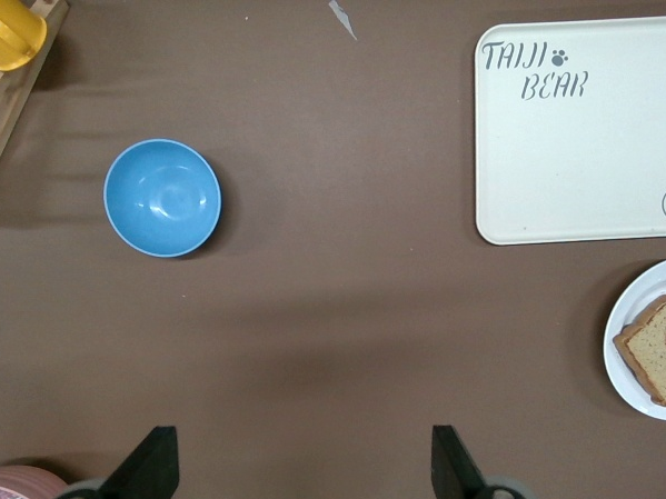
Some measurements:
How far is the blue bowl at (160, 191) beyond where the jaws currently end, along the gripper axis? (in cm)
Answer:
Close to 37.6 cm.
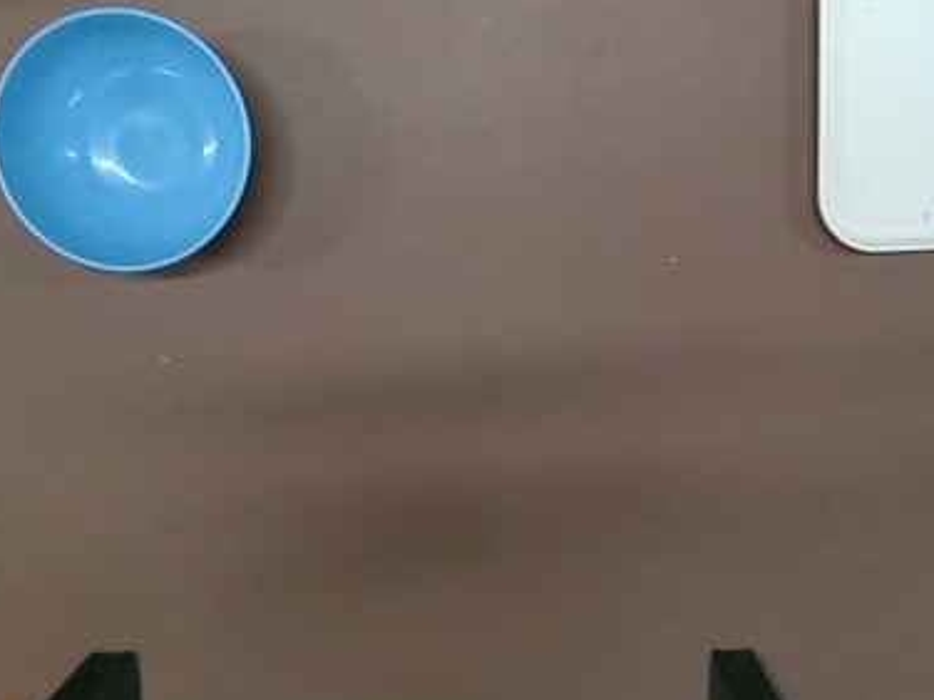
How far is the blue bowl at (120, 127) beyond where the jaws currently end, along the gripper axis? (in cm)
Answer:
Close to 37.7 cm.
